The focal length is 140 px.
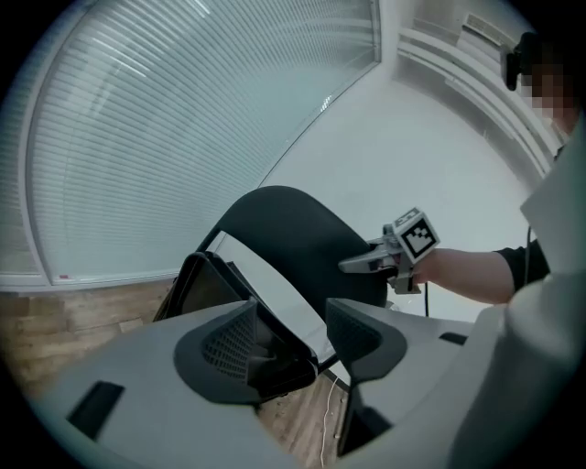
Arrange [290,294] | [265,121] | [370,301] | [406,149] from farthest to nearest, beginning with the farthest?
[290,294] → [406,149] → [265,121] → [370,301]

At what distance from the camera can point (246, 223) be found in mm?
315

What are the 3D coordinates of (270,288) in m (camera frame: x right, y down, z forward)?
(-0.213, 0.510, 1.228)

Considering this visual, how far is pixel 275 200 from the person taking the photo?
31.2 centimetres

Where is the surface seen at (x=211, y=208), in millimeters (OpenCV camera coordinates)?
(-492, -152, 759)

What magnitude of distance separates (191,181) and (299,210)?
1.969 ft

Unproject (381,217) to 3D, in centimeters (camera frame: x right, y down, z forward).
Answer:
(55.9, -10.2, 79.0)

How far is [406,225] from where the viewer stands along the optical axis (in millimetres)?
195

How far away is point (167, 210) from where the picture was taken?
53.9 centimetres

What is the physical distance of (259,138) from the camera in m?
0.664

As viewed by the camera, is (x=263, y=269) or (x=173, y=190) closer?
(x=173, y=190)

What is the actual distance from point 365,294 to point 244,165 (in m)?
0.824

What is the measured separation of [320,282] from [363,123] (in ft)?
3.686

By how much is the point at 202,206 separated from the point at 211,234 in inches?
19.91

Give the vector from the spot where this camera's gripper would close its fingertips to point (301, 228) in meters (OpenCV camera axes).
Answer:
(0.010, -0.064, 0.189)

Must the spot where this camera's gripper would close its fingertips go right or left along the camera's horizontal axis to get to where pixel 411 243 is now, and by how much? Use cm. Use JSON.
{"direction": "right", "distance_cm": 19.4}

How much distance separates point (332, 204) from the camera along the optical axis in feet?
2.799

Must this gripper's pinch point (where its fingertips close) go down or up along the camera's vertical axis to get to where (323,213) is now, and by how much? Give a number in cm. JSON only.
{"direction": "up", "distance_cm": 9.6}

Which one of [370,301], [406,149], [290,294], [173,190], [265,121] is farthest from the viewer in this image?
[290,294]

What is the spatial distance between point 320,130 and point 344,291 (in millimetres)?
1030

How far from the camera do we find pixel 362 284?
26.7 cm

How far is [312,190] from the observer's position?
0.874m

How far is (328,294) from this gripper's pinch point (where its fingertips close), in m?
0.192

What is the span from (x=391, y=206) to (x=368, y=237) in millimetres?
256

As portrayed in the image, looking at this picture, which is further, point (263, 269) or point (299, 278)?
point (263, 269)

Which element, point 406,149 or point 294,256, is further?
point 406,149

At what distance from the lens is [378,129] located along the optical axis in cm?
76.0
